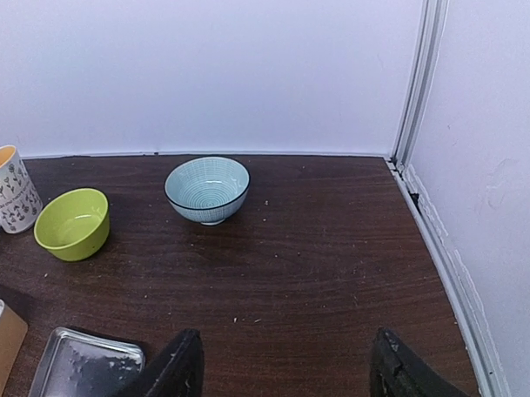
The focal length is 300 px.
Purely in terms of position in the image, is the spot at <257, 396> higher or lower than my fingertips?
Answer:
Lower.
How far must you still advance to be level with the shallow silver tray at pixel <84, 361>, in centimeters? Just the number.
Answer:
6.5
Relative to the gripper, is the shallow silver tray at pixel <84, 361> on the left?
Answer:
Yep.
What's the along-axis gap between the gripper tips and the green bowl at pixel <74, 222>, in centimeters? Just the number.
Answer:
24.0
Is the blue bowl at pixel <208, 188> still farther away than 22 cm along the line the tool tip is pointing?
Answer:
Yep.
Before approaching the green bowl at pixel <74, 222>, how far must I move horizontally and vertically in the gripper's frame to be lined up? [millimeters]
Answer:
left 301, then down 103
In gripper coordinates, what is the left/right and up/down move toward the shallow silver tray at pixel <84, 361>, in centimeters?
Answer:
left 20.2, then down 16.5
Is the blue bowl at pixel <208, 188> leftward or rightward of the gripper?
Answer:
left
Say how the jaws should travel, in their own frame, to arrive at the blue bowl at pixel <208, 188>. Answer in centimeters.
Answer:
left 10.5, then down 8.1, then forward 31.3
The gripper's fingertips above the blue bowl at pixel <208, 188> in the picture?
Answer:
Nope.
